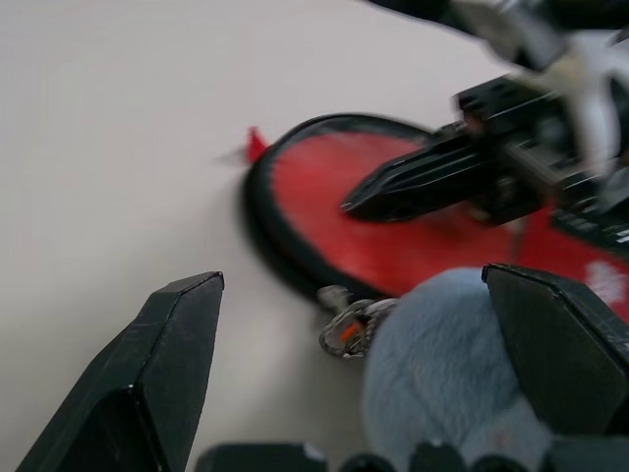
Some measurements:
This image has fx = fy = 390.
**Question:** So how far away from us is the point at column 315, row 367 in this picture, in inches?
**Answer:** 6.0 in

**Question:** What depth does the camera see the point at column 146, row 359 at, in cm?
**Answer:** 6.2 cm

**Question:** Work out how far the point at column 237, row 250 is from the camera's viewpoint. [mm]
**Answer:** 188 mm

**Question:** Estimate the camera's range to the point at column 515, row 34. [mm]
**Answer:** 137 mm

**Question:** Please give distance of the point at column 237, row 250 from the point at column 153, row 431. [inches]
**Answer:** 5.1 in

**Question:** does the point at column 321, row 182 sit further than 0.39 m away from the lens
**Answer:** no

